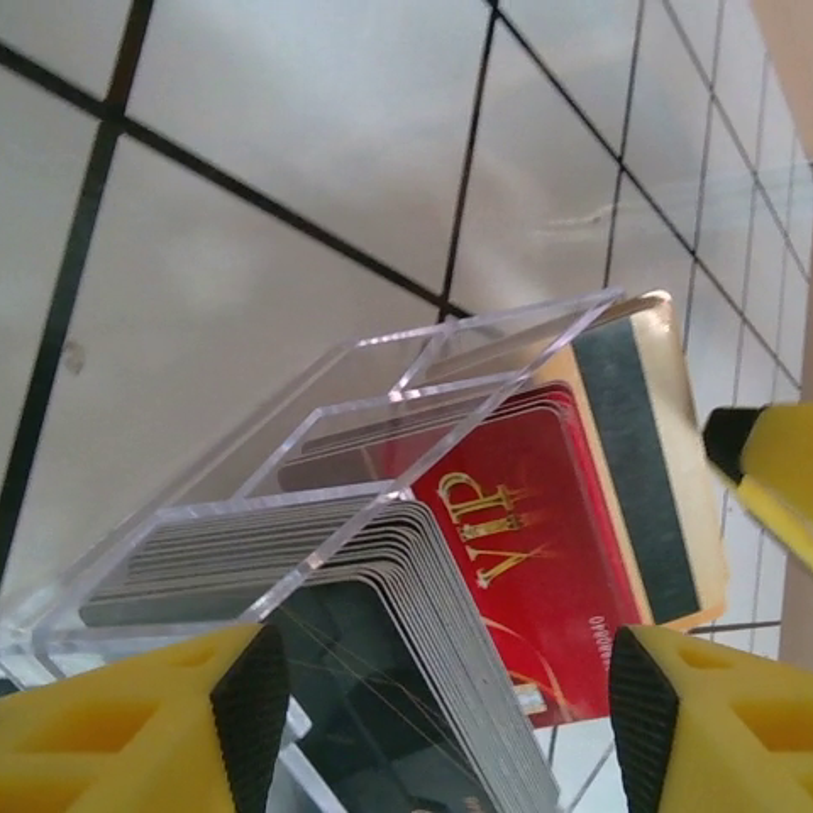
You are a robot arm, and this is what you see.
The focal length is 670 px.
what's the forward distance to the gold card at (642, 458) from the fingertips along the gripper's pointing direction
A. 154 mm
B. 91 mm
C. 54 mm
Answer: C
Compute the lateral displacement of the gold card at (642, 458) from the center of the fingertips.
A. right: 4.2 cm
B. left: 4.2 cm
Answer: A
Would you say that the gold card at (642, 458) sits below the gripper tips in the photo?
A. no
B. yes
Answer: A
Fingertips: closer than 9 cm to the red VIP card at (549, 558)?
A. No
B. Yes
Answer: B
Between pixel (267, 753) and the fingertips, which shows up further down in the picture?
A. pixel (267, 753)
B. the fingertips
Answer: A
